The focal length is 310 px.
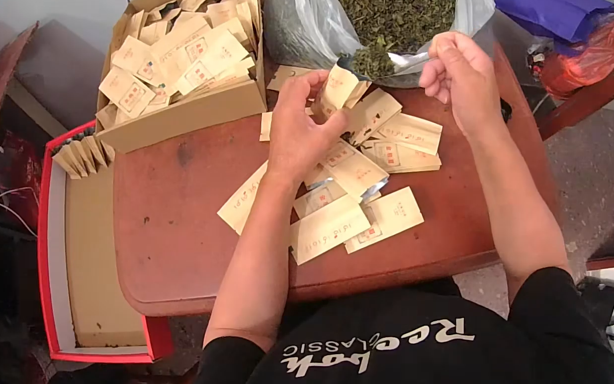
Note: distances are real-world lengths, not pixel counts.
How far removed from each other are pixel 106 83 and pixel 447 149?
554 millimetres

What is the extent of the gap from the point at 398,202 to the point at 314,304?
17.9 cm

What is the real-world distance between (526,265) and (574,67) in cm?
44.8

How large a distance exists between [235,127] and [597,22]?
2.471 ft

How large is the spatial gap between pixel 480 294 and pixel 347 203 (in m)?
1.032

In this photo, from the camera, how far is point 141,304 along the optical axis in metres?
0.418

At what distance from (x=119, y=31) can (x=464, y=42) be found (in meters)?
0.560

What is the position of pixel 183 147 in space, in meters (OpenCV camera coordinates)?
(-0.197, -0.071, 0.452)

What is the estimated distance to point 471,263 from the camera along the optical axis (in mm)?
399

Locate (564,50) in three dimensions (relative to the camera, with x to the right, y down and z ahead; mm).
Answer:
(521, -321, 421)

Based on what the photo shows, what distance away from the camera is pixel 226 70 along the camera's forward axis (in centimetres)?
38.7

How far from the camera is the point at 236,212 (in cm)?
40.8

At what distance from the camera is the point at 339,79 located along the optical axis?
33.6cm

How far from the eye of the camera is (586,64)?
376 mm

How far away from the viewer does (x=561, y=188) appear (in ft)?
3.838

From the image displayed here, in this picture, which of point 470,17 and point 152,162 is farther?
point 152,162

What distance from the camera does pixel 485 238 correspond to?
0.402m

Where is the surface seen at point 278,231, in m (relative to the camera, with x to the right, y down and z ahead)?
(-0.034, 0.047, 0.361)

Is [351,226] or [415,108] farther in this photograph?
[415,108]

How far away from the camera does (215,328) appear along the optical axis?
331 millimetres
